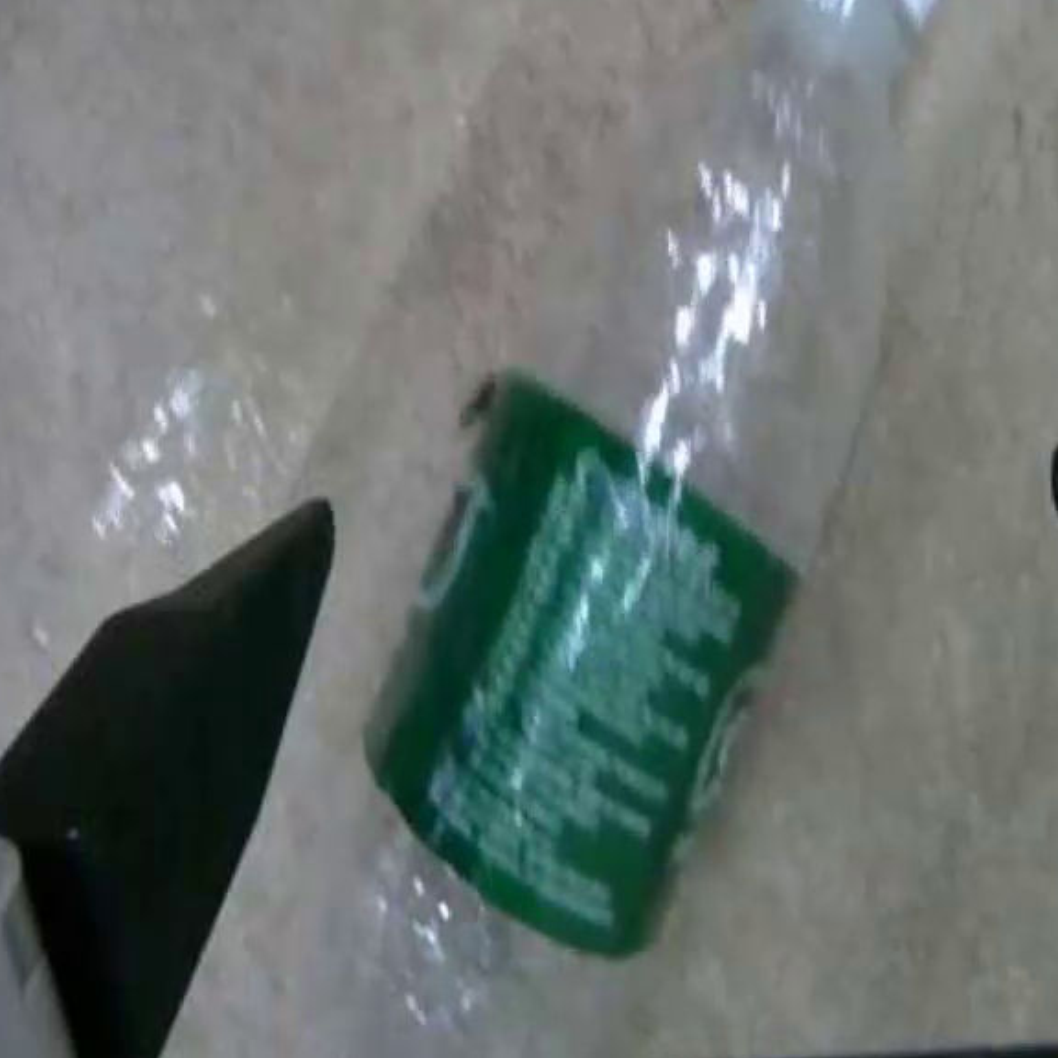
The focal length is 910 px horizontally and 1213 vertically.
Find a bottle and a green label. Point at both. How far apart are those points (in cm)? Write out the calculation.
Bottle: pixel (627, 542), depth ≈ 13.9 cm
Green label: pixel (597, 612), depth ≈ 13.7 cm
Difference across the image ≈ 0.9 cm
Depth difference = 13.9 − 13.7 = 0.2 cm
Total distance = √(difference across the image² + depth difference²) = √(0.9² + 0.2²) = 0.9 cm
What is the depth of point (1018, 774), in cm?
17.9
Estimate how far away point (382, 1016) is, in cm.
19.2
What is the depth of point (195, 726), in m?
0.09
